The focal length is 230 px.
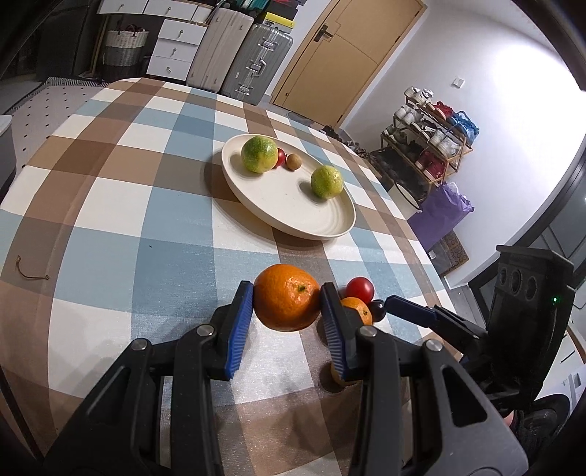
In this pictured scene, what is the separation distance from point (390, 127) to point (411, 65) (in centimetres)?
113.1

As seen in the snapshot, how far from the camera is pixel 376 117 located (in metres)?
2.27

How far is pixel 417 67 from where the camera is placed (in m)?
1.72

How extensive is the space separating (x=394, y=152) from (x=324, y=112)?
1.21m

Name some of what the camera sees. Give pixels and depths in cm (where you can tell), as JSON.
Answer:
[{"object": "white wall", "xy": [512, 73]}, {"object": "checked tabletop", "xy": [110, 205], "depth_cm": 15.6}, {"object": "round orange mandarin", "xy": [286, 297], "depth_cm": 11.4}]

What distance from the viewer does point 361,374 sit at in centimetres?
6.4

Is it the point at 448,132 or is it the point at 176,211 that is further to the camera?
the point at 448,132

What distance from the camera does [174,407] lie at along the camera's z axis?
4.0cm

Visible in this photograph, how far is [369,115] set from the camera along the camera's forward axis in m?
2.37

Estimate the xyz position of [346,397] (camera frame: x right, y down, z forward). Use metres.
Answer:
(0.051, 0.146, 0.150)

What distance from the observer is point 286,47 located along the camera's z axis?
136.1 cm

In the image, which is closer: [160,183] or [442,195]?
[160,183]

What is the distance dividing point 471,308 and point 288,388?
239.3cm

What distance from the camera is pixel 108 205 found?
155mm

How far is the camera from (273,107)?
2198mm

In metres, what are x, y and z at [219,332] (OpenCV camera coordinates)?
(-0.026, 0.040, 0.079)

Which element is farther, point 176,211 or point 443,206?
point 443,206

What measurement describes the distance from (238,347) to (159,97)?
1.453 ft
